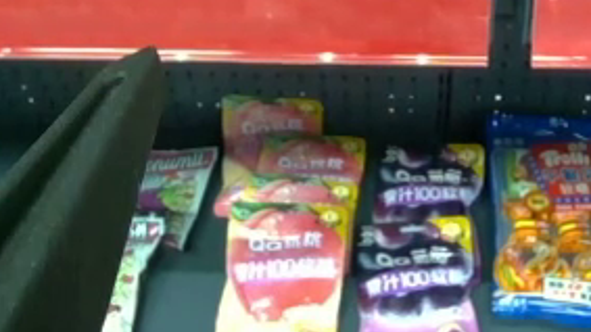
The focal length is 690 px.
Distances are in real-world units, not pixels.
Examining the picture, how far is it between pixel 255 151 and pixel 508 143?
26.2cm

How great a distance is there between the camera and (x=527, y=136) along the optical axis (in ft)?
2.276

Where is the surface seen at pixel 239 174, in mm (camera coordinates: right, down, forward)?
(-56, 8, 718)

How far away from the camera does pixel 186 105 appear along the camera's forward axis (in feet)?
2.581

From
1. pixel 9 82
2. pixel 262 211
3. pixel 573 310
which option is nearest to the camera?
pixel 573 310

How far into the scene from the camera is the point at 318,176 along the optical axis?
0.700 meters

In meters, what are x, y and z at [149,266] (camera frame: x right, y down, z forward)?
(-0.135, 0.093, 0.685)

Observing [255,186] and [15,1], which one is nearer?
[15,1]

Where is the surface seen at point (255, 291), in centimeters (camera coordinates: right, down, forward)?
(-3.3, 11.0, 63.0)

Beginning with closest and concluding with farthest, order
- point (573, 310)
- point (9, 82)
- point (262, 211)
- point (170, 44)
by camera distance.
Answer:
point (170, 44), point (573, 310), point (262, 211), point (9, 82)

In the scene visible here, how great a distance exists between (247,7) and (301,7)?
2.4 cm

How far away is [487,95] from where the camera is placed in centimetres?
72.0

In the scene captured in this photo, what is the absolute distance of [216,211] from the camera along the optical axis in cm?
69.0

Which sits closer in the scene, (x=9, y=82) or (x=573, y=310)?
(x=573, y=310)

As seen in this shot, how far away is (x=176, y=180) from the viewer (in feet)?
2.392

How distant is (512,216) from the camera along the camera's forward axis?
639 mm

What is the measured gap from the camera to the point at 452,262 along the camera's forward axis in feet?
2.086

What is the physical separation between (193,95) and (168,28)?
18.34 inches

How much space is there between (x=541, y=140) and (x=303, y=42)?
460mm

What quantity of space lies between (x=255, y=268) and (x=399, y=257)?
13.2 cm

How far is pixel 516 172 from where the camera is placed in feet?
2.187

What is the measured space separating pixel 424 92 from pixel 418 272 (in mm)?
199

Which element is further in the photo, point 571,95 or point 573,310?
point 571,95
